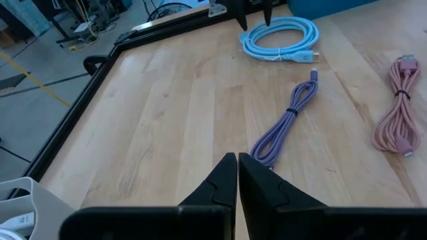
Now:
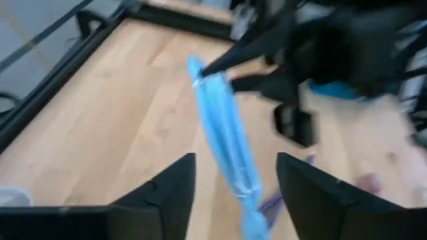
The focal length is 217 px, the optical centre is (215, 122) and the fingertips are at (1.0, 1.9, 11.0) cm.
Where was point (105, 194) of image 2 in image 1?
[115, 179]
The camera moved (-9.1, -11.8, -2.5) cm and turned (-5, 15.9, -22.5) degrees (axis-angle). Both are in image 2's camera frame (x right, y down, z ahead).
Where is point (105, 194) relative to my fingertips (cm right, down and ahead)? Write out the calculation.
Same point in image 1: (115, 179)
Lens distortion: small
Corrected for the turn = (115, 179) rotated by (5, -15.9, 22.5) degrees = (18, 105)
Shift in y = 105 − 194 = -89 px
Pixels from centre = 105 − 122 = -17 px
Depth = (focal length × move down − pixels from centre × move ahead) ÷ shift = (217 × (-11.8) − (-17) × (-2.5)) ÷ (-89) = (-2560.6 − 42.5) ÷ (-89) = -2603.1 ÷ (-89) = 29.2 cm
Right of the camera ≈ -15.0 cm
Down from the camera ≈ 9.8 cm
From the fingertips = (right, down, depth) − fingertips = (-15.0, 9.8, 29.2) − (1.0, 1.9, 11.0) = (-16.0, 7.9, 18.2) cm
Would closing now pinch that exact spot? no
